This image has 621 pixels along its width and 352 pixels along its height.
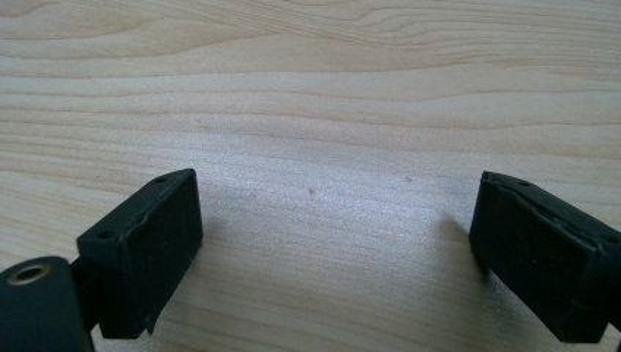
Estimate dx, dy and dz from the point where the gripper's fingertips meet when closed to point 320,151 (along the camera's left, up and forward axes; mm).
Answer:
(5, 15, 1)

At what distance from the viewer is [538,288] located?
6.6cm

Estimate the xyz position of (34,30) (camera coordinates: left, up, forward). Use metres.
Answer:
(0.122, 0.064, 0.140)

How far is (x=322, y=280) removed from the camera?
0.094 meters

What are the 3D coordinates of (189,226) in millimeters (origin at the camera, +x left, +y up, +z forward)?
(31, -13, 82)

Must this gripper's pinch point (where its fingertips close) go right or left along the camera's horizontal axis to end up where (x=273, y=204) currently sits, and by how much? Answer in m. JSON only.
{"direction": "left", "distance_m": 0.021}

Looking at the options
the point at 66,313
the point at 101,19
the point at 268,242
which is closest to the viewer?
the point at 66,313

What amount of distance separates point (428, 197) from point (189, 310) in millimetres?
81

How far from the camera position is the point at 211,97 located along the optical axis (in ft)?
0.407

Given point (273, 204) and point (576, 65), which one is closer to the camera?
point (273, 204)

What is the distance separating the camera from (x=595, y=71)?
133mm

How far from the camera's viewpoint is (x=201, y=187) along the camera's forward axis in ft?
0.351

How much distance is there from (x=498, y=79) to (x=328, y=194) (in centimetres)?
8.7

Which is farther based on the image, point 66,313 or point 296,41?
point 296,41

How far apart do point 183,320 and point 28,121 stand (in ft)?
0.321

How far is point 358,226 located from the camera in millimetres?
101

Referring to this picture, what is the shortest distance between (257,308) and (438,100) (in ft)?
0.327

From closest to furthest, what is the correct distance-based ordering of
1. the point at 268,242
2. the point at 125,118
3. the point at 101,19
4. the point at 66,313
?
1. the point at 66,313
2. the point at 268,242
3. the point at 125,118
4. the point at 101,19

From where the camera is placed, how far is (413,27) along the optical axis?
0.468 feet

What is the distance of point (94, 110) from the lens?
0.396ft

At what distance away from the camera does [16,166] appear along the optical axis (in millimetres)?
110

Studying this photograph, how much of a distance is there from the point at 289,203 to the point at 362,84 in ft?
0.190

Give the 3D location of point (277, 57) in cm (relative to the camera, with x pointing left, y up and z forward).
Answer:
(1.4, 4.9, 13.3)

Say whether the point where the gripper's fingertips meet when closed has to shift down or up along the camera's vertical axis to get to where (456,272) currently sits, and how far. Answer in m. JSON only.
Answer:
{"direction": "down", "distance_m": 0.022}

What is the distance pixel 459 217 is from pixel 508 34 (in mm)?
96

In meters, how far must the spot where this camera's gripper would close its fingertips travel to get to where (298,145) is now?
0.022
